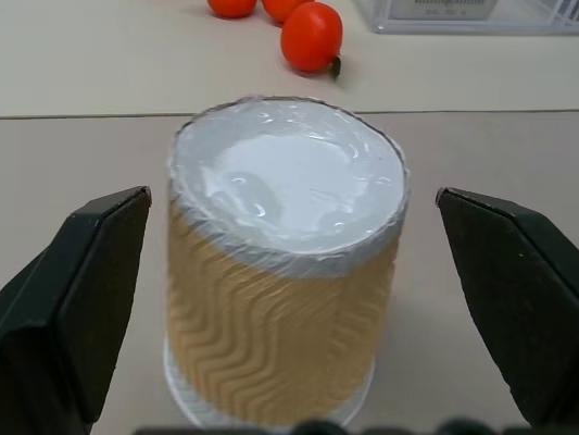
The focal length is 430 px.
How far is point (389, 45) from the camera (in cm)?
33.7
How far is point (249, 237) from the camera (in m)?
0.081
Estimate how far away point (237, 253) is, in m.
0.081
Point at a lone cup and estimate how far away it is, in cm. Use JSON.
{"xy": [285, 251], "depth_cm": 7.9}
